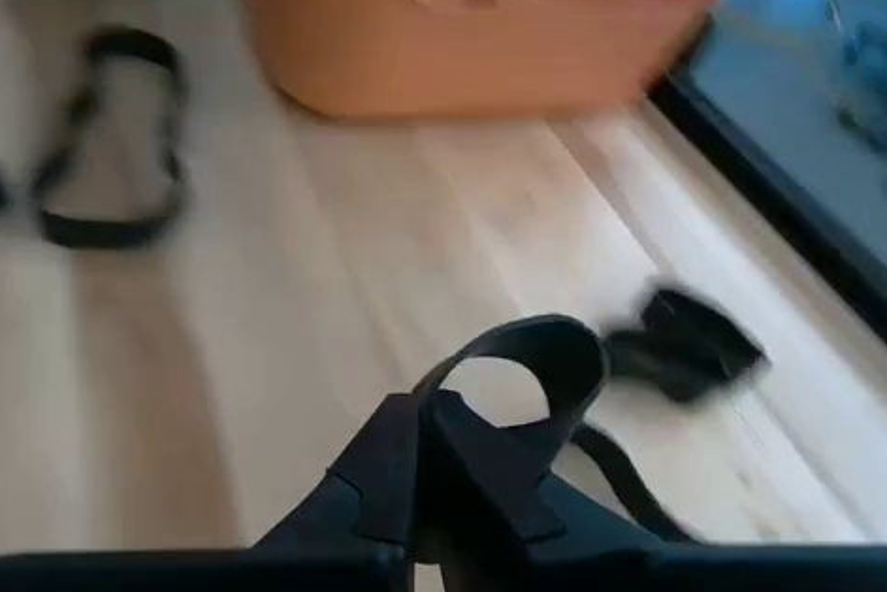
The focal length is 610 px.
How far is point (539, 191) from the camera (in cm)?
32.3
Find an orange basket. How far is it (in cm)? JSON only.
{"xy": [381, 44], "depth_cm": 28.1}
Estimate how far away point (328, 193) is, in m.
0.29
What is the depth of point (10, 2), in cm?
33.6
